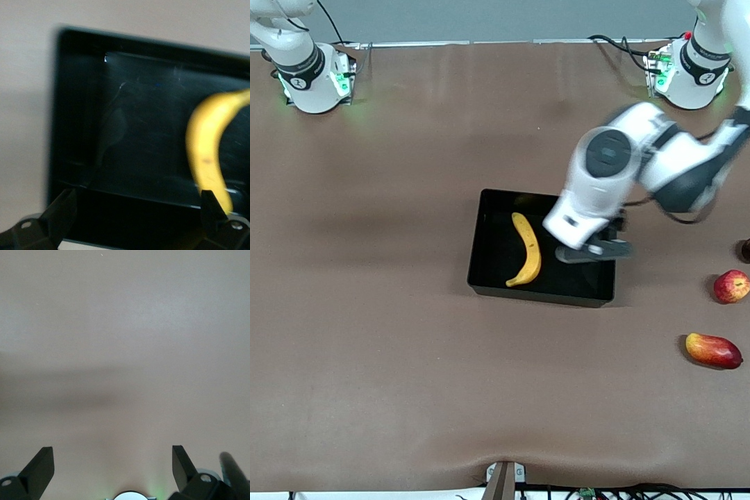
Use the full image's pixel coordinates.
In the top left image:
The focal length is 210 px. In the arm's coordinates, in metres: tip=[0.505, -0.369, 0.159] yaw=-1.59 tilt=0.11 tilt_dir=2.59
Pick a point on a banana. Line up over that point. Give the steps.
Banana: at (210, 146)
Where the gripper would land: (151, 142)
Error right in the image ≈ 0.082 m
Error up in the image ≈ 0.007 m
Image right, in the arm's axes = (cos(yaw), sin(yaw)) = (cos(-1.59), sin(-1.59)) = (-0.019, -1.000)
Image up, in the arm's axes = (-sin(yaw), cos(yaw)) = (1.000, -0.019)
Move = error right × image right + error up × image up = 0.082 × (-0.019, -1.000) + 0.007 × (1.000, -0.019) = (0.005, -0.082) m
New position = tip + move = (0.505, -0.369) + (0.005, -0.082) = (0.510, -0.451) m
Length of the move = √(0.005² + (-0.082)²) = 0.082 m
Lined up before moving (within 0.02 m)? 0.082 ≥ 0.02, so no
